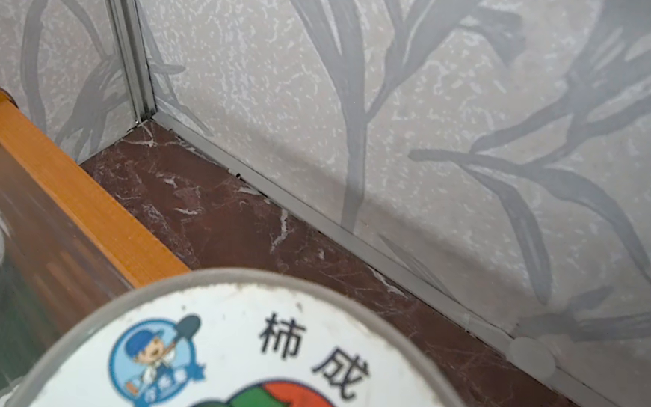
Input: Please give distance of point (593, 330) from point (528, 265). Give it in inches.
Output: 2.7
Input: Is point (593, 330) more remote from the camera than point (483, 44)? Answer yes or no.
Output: yes
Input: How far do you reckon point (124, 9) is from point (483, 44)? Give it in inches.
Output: 19.4
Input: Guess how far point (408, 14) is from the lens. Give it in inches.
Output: 17.2
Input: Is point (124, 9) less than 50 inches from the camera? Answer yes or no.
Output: yes
